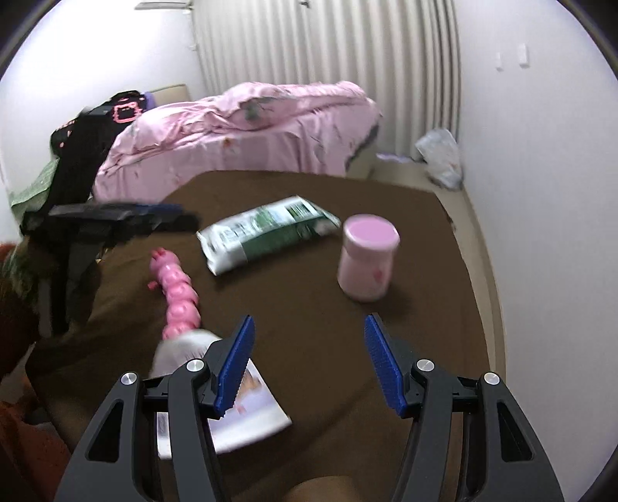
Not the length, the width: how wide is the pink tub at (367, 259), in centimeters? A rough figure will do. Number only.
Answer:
5
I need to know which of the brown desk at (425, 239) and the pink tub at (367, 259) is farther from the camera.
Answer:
brown desk
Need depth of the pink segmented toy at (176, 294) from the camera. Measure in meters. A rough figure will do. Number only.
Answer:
0.21
